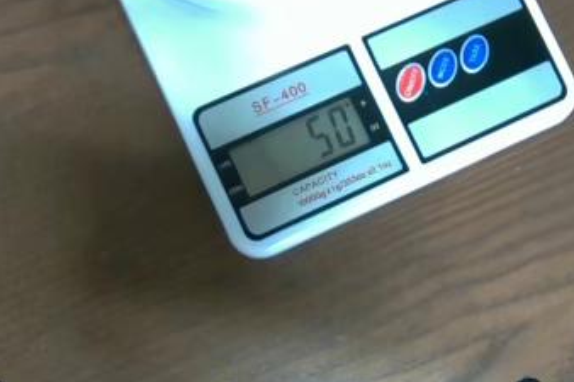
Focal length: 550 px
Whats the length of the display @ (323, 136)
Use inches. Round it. The true length of the display @ (323, 136), not its pixel size, is 2in.
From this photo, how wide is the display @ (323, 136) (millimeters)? A grasp on the display @ (323, 136) requires a jaw opening of about 20mm.
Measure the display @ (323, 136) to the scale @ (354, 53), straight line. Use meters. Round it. A string stretched from the display @ (323, 136) to the scale @ (354, 53) would measure 0.04m.
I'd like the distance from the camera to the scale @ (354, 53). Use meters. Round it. The camera is separated from the scale @ (354, 53) by 0.22m.
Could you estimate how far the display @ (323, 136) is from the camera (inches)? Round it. The camera sees the display @ (323, 136) at a depth of 8in.
